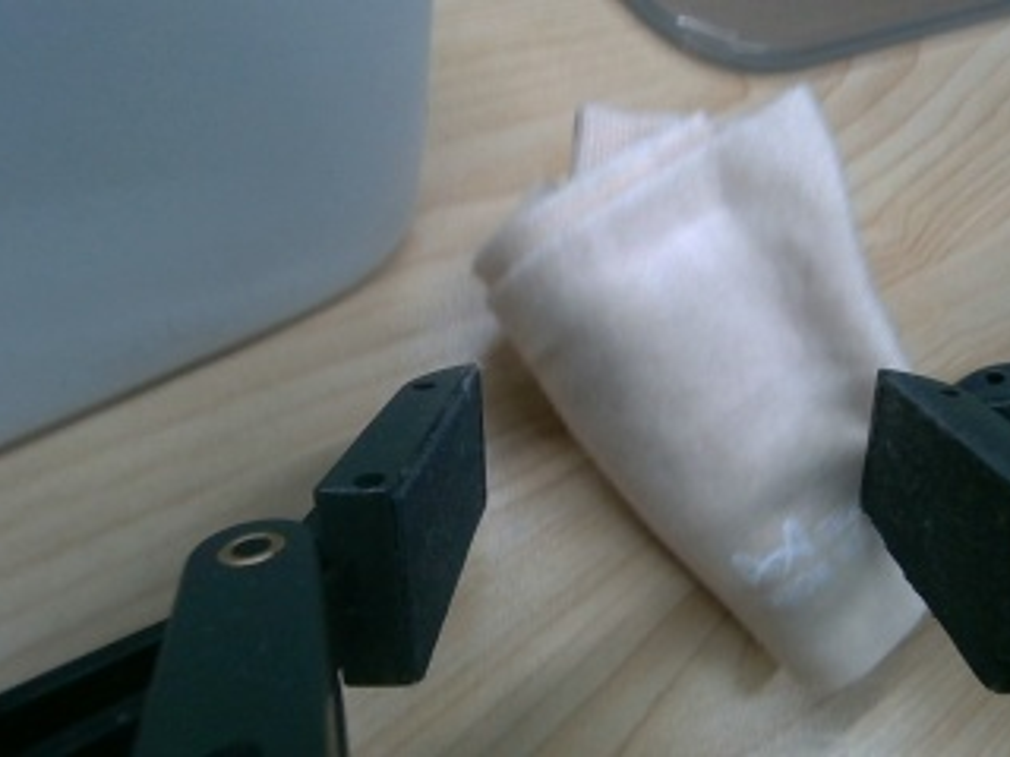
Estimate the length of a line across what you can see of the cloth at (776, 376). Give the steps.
True span ≈ 5.1 cm
Edges: (579, 442), (893, 337)
Apparent span = √((893 − 579)² + (442 − 337)²) = 331 px
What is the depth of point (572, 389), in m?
0.109
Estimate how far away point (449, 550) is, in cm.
8.2
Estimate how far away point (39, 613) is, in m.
0.095
